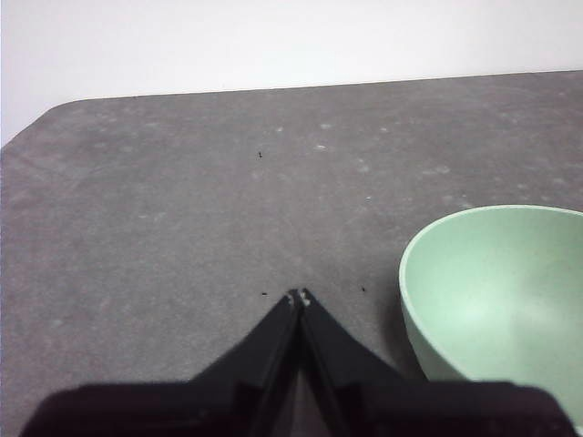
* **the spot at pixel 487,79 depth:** 75.2 centimeters.
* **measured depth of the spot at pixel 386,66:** 75.5 centimeters.
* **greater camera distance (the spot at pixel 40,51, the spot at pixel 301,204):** The spot at pixel 40,51.
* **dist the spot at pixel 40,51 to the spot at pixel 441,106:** 66.3 centimeters.
